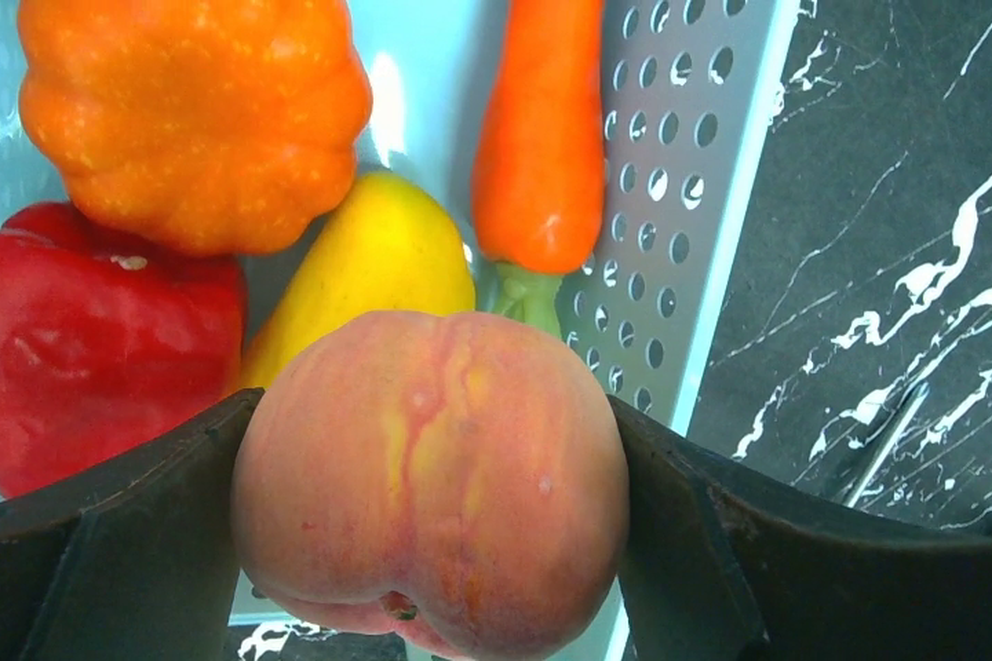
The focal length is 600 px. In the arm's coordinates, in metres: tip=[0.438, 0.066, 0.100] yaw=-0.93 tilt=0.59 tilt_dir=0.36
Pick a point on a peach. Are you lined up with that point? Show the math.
Peach: pixel (429, 475)
Where the gripper would land: (427, 407)
Error right in the image ≈ -0.009 m
Error up in the image ≈ 0.013 m, ignoring height (the point only appears below the landing spot because of the viewpoint)
Image right, in the arm's axes = (cos(yaw), sin(yaw)) = (cos(-0.93), sin(-0.93)) = (0.598, -0.802)
Image up, in the arm's axes = (-sin(yaw), cos(yaw)) = (0.802, 0.598)
Move = error right × image right + error up × image up = -0.009 × (0.598, -0.802) + 0.013 × (0.802, 0.598) = (0.005, 0.015) m
New position = tip + move = (0.438, 0.066) + (0.005, 0.015) = (0.443, 0.081) m
Distance to move = √(0.005² + 0.015²) = 0.016 m
Lined up (within 0.02 m)? 0.016 < 0.02, so yes
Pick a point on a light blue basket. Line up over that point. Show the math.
Light blue basket: pixel (693, 58)
Where the gripper would land: (427, 407)
Error right in the image ≈ 0.071 m
Error up in the image ≈ 0.085 m
Image right, in the arm's axes = (cos(yaw), sin(yaw)) = (cos(-0.93), sin(-0.93)) = (0.598, -0.802)
Image up, in the arm's axes = (-sin(yaw), cos(yaw)) = (0.802, 0.598)
Move = error right × image right + error up × image up = 0.071 × (0.598, -0.802) + 0.085 × (0.802, 0.598) = (0.111, -0.006) m
New position = tip + move = (0.438, 0.066) + (0.111, -0.006) = (0.549, 0.060) m
Distance to move = √(0.111² + (-0.006)²) = 0.111 m
Lined up to begin with (within 0.02 m)? 0.111 ≥ 0.02, so no
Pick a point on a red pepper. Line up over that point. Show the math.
Red pepper: pixel (93, 322)
Where the gripper would land: (427, 407)
Error right in the image ≈ -0.078 m
Error up in the image ≈ 0.023 m
Image right, in the arm's axes = (cos(yaw), sin(yaw)) = (cos(-0.93), sin(-0.93)) = (0.598, -0.802)
Image up, in the arm's axes = (-sin(yaw), cos(yaw)) = (0.802, 0.598)
Move = error right × image right + error up × image up = -0.078 × (0.598, -0.802) + 0.023 × (0.802, 0.598) = (-0.028, 0.076) m
New position = tip + move = (0.438, 0.066) + (-0.028, 0.076) = (0.410, 0.142) m
Distance to move = √((-0.028)² + 0.076²) = 0.081 m
Lined up to begin with (within 0.02 m)? 0.081 ≥ 0.02, so no
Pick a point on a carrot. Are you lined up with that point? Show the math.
Carrot: pixel (539, 171)
Where the gripper would land: (427, 407)
Error right in the image ≈ 0.040 m
Error up in the image ≈ 0.055 m
Image right, in the arm's axes = (cos(yaw), sin(yaw)) = (cos(-0.93), sin(-0.93)) = (0.598, -0.802)
Image up, in the arm's axes = (-sin(yaw), cos(yaw)) = (0.802, 0.598)
Move = error right × image right + error up × image up = 0.040 × (0.598, -0.802) + 0.055 × (0.802, 0.598) = (0.068, 0.001) m
New position = tip + move = (0.438, 0.066) + (0.068, 0.001) = (0.506, 0.067) m
Distance to move = √(0.068² + 0.001²) = 0.068 m
Lined up (within 0.02 m)? 0.068 ≥ 0.02, so no
